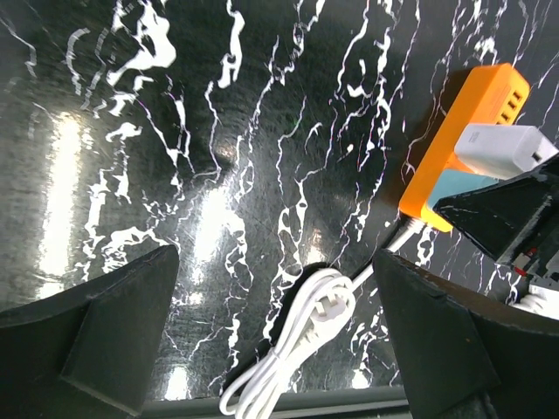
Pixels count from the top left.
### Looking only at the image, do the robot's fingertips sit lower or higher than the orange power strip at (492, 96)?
lower

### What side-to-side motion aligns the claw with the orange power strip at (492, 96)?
19.0 cm to the right

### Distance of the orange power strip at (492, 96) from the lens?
30.1 cm

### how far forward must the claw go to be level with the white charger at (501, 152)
12.7 cm

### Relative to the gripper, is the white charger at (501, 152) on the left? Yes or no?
no

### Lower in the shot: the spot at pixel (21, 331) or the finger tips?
the spot at pixel (21, 331)

